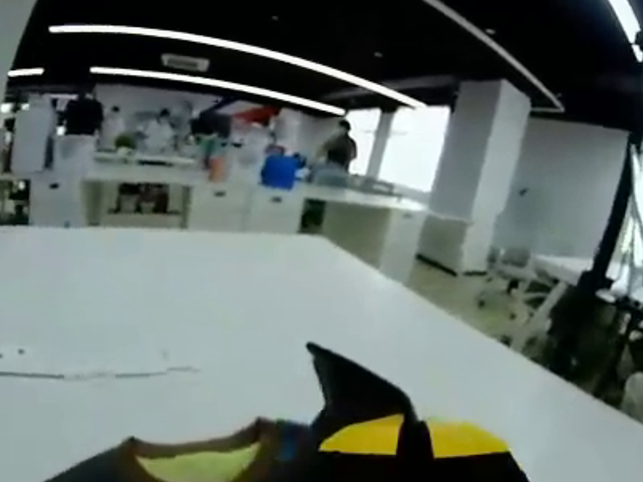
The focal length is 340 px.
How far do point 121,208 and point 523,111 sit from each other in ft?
18.198

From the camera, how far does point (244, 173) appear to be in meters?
2.359

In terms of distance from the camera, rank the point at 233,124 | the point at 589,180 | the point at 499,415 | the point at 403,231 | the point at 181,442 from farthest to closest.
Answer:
the point at 233,124 > the point at 589,180 > the point at 403,231 > the point at 499,415 > the point at 181,442

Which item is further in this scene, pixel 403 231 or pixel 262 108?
pixel 262 108

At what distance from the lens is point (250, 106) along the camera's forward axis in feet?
18.891

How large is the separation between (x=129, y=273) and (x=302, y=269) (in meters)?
0.362

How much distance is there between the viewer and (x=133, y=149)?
4680mm

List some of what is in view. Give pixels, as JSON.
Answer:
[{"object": "flat white sheet", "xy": [77, 364]}]

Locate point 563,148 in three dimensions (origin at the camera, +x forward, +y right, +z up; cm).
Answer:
(365.5, 317.4, 138.4)

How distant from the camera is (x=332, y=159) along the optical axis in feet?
13.907

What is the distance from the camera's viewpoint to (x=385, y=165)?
18.484 feet

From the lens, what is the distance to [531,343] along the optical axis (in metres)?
1.915

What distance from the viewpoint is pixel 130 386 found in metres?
0.279

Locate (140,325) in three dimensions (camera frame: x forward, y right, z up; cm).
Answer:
(39.1, -24.3, -9.9)

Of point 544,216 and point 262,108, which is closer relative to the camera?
point 544,216

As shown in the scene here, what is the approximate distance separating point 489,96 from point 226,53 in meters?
4.090

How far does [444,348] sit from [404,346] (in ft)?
0.217

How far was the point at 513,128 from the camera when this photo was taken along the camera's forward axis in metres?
3.749
